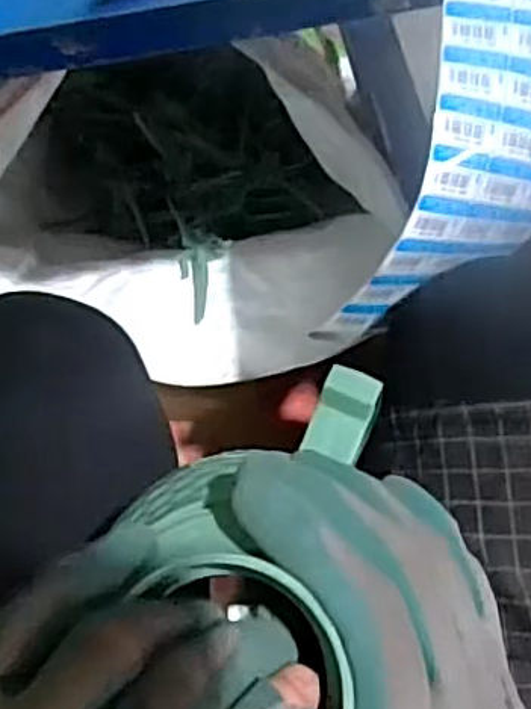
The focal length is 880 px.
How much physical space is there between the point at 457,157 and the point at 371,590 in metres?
0.280

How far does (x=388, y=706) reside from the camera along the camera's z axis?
24.9 centimetres

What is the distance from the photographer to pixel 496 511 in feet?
1.416

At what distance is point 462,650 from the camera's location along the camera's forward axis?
277 mm

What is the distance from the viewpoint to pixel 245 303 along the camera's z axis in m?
0.838

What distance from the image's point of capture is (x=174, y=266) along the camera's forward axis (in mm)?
879

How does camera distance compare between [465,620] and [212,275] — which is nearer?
[465,620]

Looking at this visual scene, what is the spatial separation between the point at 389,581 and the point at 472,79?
0.983ft

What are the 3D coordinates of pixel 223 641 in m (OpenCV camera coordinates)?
(-0.012, 0.081, 0.257)

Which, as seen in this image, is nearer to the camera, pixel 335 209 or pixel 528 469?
pixel 528 469

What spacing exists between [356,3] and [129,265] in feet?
1.463

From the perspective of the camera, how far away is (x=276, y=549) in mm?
260

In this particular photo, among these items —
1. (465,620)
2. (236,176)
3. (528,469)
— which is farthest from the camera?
(236,176)

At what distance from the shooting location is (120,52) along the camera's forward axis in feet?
1.609

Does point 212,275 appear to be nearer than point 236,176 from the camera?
Yes

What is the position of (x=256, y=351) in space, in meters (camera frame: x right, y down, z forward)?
(-0.009, -0.004, 0.781)

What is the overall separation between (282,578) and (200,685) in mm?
37

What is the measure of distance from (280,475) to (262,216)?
0.688 metres

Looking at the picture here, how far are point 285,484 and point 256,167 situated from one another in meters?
0.746

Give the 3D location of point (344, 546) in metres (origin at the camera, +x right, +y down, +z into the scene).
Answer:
(0.022, 0.055, 0.263)

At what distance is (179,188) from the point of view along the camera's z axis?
972 mm

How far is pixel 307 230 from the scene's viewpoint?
90.6cm

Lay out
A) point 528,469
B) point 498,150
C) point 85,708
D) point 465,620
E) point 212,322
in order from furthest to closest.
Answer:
point 212,322 > point 498,150 > point 528,469 > point 465,620 > point 85,708
